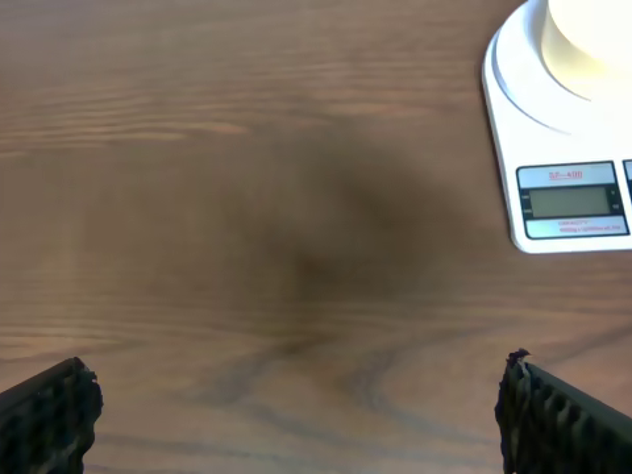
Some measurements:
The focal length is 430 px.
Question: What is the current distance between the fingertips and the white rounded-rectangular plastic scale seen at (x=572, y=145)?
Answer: roughly 12 inches

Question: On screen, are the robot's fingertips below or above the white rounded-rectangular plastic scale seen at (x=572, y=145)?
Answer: below

